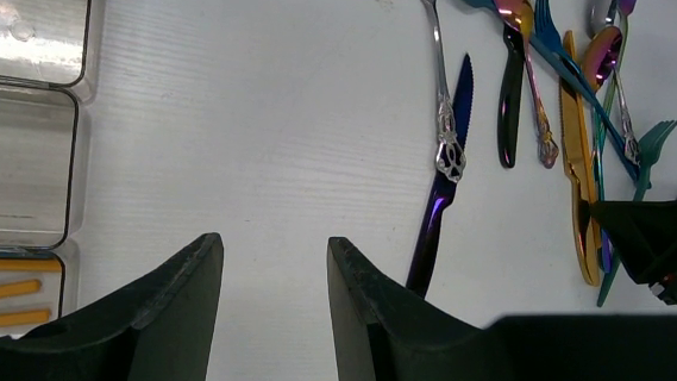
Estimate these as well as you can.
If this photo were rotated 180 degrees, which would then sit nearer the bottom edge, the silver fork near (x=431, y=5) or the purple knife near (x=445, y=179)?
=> the silver fork
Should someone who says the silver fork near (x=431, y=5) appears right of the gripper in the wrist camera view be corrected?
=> no
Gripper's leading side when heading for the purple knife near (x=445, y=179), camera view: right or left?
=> right
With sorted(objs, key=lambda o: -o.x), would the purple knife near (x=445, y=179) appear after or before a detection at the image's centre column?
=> before
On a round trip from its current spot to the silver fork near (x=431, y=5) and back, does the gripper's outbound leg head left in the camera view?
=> no
